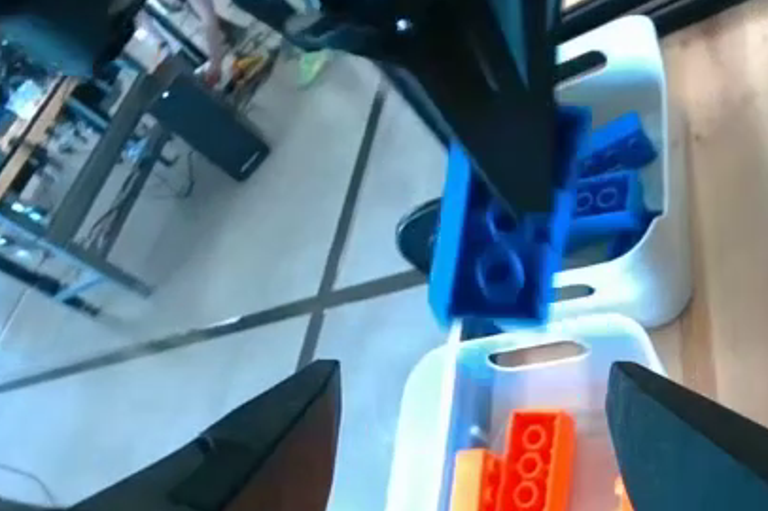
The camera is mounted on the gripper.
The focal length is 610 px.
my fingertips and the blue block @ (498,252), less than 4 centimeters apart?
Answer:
No.
